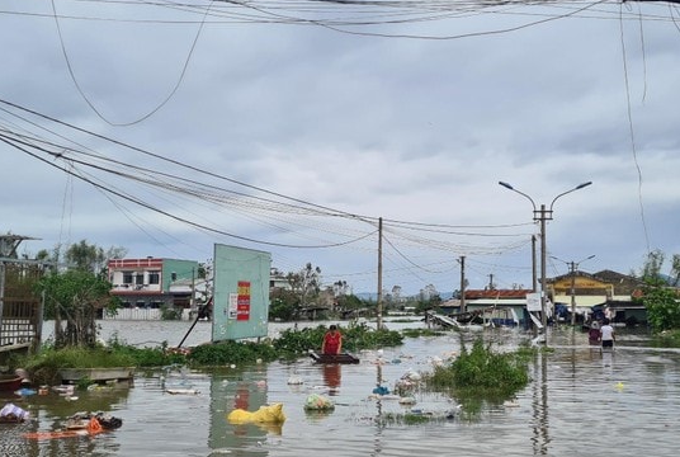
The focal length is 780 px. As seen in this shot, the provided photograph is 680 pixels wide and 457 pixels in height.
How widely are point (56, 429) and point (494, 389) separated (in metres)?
9.34

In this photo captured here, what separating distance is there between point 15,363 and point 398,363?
12.7 m

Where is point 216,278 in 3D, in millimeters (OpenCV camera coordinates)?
(-4155, 1707, 26285)

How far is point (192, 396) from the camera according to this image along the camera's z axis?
53.8 feet

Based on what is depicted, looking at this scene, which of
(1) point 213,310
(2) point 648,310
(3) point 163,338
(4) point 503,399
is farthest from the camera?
(2) point 648,310

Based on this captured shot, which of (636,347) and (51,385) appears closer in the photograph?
(51,385)

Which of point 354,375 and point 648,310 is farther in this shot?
point 648,310

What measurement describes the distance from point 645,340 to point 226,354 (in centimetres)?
3034

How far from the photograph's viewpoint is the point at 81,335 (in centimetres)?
2204

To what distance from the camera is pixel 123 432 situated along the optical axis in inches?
458

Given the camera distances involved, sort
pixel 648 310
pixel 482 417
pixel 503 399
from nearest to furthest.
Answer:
pixel 482 417, pixel 503 399, pixel 648 310

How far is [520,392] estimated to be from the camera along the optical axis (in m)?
17.1

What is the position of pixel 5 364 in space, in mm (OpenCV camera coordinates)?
(-7945, 3260, 18634)

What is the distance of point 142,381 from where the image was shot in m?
19.6

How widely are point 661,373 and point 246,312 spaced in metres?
14.1

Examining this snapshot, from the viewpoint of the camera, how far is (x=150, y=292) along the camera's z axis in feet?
260

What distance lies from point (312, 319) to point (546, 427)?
6310 centimetres

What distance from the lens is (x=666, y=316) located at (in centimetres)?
5861

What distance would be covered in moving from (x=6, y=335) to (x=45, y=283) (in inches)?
68.5

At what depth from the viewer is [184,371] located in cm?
2251

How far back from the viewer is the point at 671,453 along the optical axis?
10022 mm

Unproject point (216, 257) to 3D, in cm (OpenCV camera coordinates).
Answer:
(-408, 96, 2586)
